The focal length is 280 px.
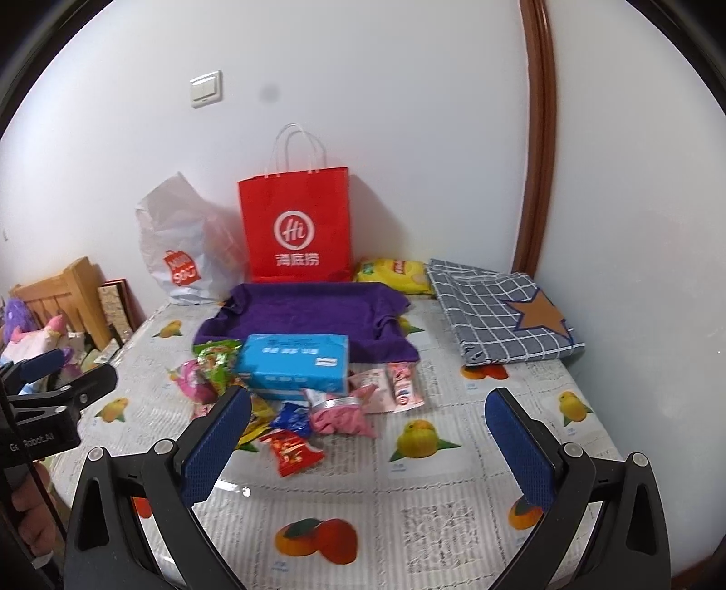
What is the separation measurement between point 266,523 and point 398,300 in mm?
453

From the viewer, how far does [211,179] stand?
563 mm

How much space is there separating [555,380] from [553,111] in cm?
59.6

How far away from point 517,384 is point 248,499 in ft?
1.313

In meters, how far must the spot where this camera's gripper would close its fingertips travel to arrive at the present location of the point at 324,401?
0.200

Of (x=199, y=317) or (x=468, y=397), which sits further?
(x=199, y=317)

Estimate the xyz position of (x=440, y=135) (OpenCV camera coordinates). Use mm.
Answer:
(163, -396, 533)

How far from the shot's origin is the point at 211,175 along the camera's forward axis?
55.9 centimetres

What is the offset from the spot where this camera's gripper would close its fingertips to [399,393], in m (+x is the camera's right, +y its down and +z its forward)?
(0.039, 0.072, 0.222)

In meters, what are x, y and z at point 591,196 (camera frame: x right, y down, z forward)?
(0.441, -0.223, 0.389)

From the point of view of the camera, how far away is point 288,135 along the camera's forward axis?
52.6 centimetres

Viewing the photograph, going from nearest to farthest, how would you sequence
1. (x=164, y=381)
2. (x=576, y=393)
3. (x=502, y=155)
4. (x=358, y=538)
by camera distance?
(x=358, y=538) → (x=576, y=393) → (x=164, y=381) → (x=502, y=155)

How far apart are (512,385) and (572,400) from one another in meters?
0.108

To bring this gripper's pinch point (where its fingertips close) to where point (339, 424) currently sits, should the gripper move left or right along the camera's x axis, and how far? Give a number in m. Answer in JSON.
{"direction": "left", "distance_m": 0.035}

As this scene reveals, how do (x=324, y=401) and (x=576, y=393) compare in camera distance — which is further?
(x=576, y=393)

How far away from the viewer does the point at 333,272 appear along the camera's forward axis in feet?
1.944

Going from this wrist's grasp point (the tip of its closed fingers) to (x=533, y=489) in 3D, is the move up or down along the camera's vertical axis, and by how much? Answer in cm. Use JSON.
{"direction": "down", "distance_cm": 1.8}

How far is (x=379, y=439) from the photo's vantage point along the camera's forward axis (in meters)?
0.319

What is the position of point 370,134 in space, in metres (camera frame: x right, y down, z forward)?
(0.002, -0.387, 0.535)

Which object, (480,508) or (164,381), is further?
(164,381)

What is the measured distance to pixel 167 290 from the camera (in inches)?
22.35

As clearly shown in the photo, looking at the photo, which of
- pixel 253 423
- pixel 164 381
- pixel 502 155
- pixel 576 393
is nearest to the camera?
pixel 253 423

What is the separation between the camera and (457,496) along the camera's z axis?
0.243 metres

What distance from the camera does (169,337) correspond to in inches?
18.95

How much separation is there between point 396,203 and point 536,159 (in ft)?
1.222

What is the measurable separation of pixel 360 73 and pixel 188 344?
0.672 m

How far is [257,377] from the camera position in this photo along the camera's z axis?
0.343 meters
